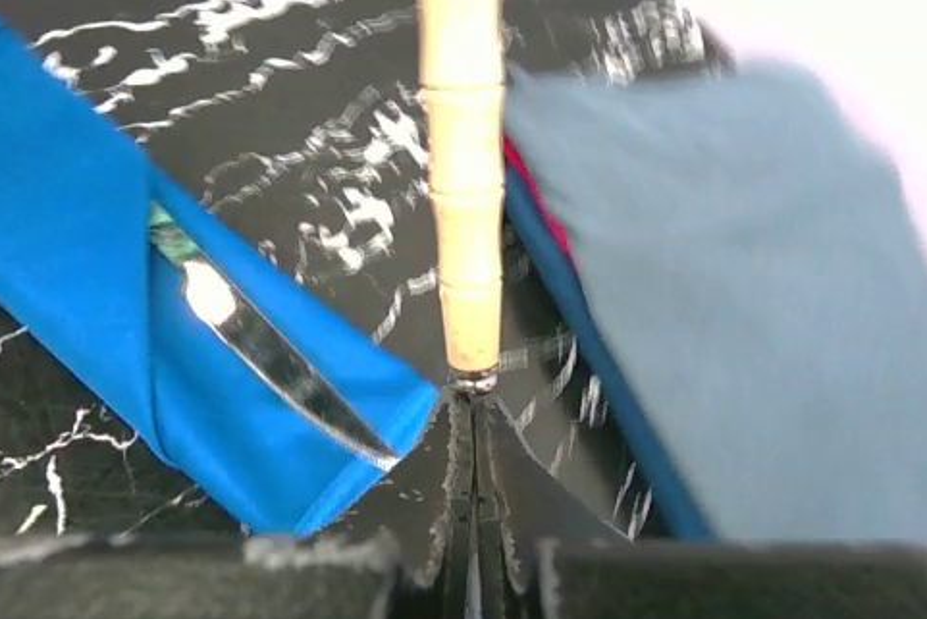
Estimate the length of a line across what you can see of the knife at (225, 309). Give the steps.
Physical span ≈ 12.4 cm
Edges: (148, 228), (366, 458)
Span in the image = sqrt((366 - 148)^2 + (458 - 228)^2) = 317 px
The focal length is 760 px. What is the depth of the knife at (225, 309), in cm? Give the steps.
Distance from the camera = focal length * physical span / span in the image = 760 * 12.4 / 317 = 29.7 cm
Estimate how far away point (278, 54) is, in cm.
38.2
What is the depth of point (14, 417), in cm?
26.6
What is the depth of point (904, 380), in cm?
37.2
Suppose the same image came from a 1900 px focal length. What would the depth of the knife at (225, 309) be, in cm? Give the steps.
Distance from the camera = focal length * physical span / span in the image = 1900 * 12.4 / 317 = 74.3 cm
